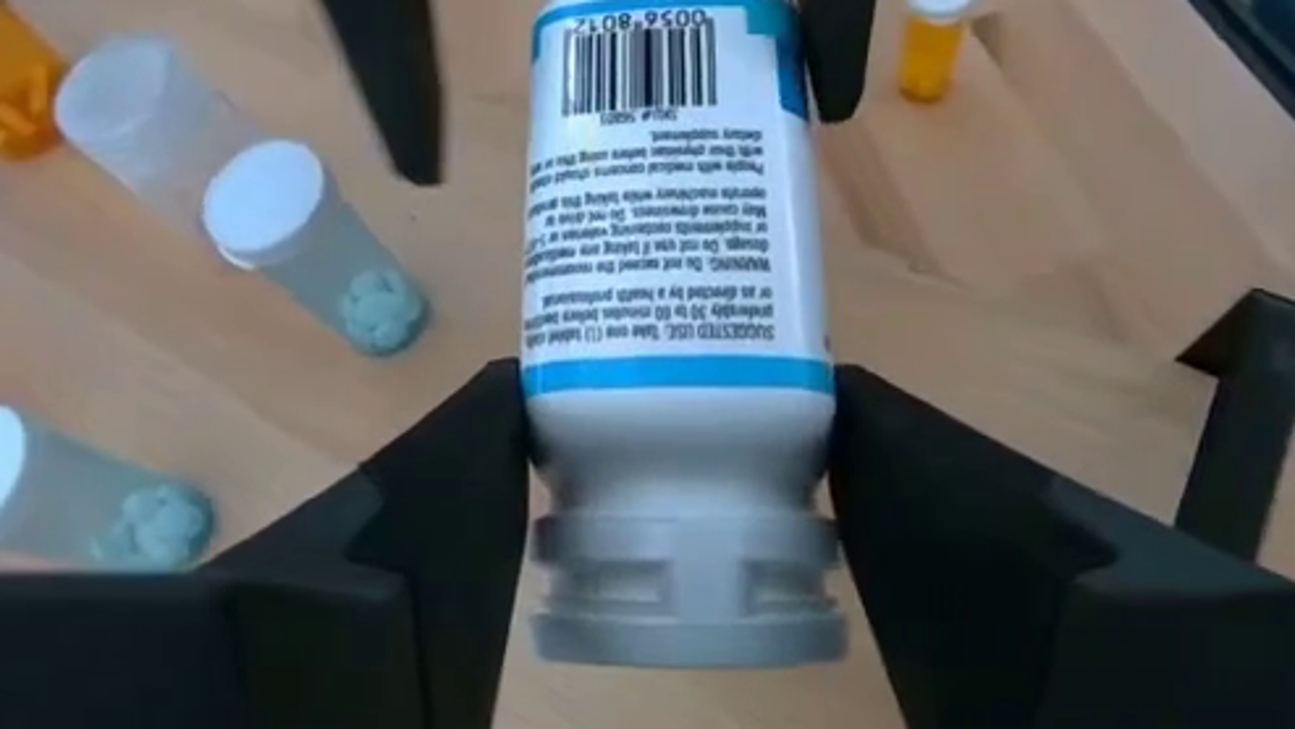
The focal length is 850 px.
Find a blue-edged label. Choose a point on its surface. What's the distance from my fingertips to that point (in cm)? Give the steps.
Where the fingertips would meet: at (678, 413), depth ≈ 11.0 cm
Blue-edged label: at (669, 203), depth ≈ 10.0 cm
Ahead = object depth - fingertip depth = 10.0 - 11.0 = -1.0 cm
Right of the fingertips ≈ -0.2 cm
Down from the fingertips ≈ -2.6 cm
Total distance = sqrt(ahead^2 + right^2 + down^2) = sqrt((-1.0)^2 + (-0.2)^2 + (-2.6)^2) = 2.8 cm
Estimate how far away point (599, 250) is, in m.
0.099
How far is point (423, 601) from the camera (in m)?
0.062
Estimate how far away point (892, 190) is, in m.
0.376
